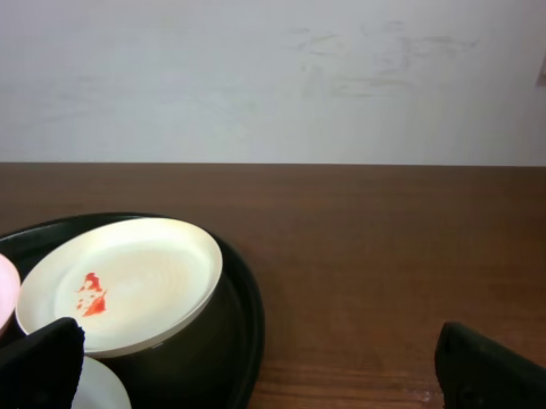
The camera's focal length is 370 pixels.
[request] In the wrist camera image, what side-to-side and up-down translation aligns the tool tip with the small tray at (196, 373)? Report lengths in millimeters. Roughly is fine.
[reply] 47 mm left; 162 mm down
